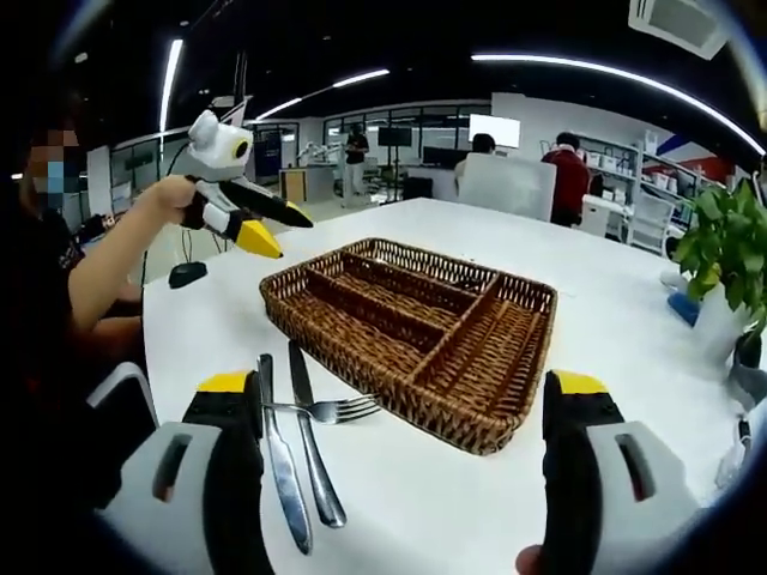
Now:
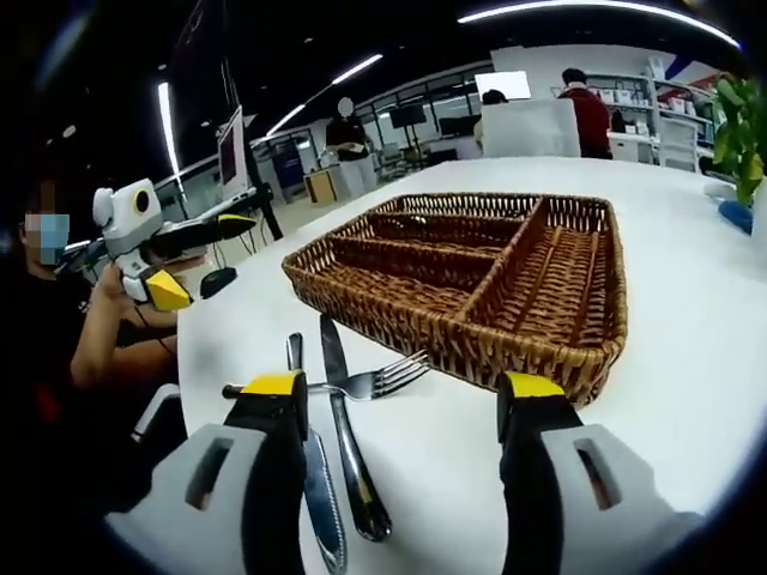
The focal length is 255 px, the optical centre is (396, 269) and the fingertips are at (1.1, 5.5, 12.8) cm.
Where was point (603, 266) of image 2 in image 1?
[534, 346]
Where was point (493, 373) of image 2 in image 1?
[426, 418]
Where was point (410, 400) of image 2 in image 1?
[364, 430]
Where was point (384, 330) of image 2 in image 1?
[346, 370]
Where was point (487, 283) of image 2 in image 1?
[434, 353]
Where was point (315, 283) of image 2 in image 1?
[291, 316]
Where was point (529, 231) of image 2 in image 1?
[479, 307]
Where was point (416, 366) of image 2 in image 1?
[371, 404]
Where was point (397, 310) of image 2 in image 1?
[361, 361]
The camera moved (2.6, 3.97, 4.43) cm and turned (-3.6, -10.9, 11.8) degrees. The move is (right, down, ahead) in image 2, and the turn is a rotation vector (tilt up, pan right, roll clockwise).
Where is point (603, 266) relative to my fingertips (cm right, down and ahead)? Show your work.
Same point in image 1: (534, 346)
Lens distortion: too large to triangulate
Depth ~ 19.4 cm
Right of the camera ~ 20.9 cm
Down from the camera ~ -0.3 cm
From the fingertips = (right, down, depth) - fingertips = (20.9, -0.3, 19.4) - (1.1, 5.5, 12.8) = (19.8, -5.8, 6.6) cm
If I closed now, would that point be between the fingertips? no
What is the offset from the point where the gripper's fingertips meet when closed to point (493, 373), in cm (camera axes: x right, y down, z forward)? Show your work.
Same point in image 1: (426, 418)
Lens distortion: too large to triangulate
Depth ~ 13.6 cm
Right of the camera ~ 5.8 cm
Down from the camera ~ 6.2 cm
From the fingertips = (right, down, depth) - fingertips = (5.8, 6.2, 13.6) - (1.1, 5.5, 12.8) = (4.7, 0.7, 0.8) cm
If I closed now, would that point be between the fingertips? maybe
